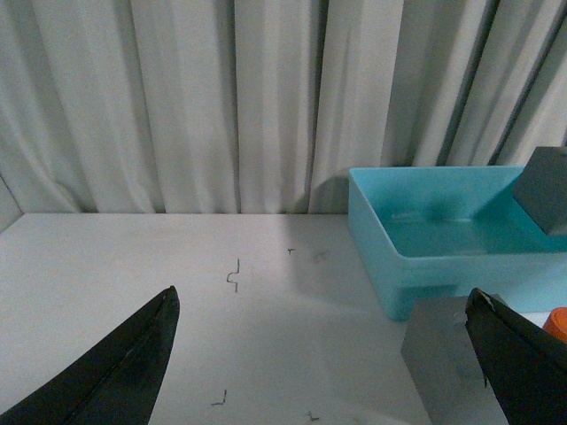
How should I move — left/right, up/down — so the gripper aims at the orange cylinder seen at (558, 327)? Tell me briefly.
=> 24.6 centimeters right and 18.1 centimeters down, then it's aligned.
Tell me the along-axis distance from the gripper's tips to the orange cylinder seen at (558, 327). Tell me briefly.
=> Something like 15.3 centimeters.
